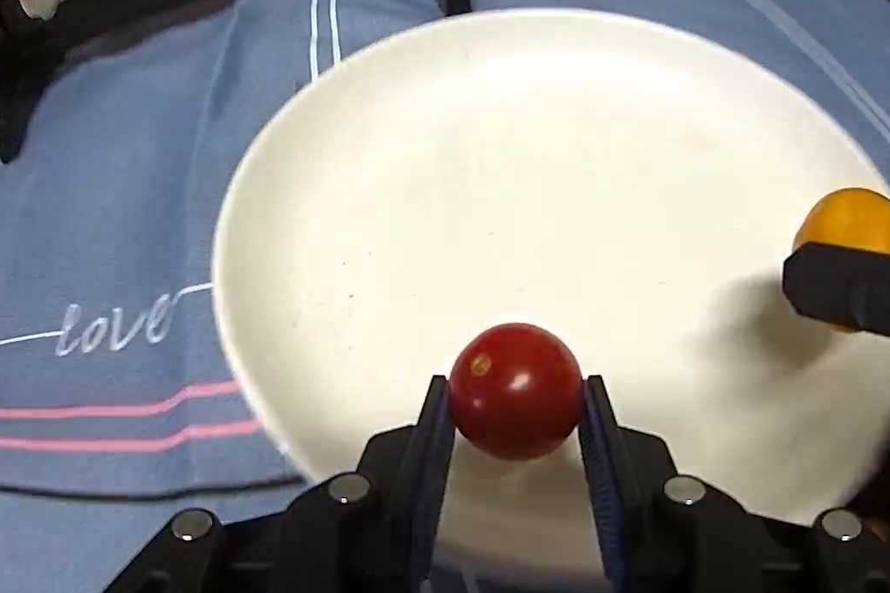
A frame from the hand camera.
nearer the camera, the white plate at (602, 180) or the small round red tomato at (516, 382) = small round red tomato
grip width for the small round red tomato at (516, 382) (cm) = 2.8
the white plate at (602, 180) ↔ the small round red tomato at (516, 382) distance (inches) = 5.1
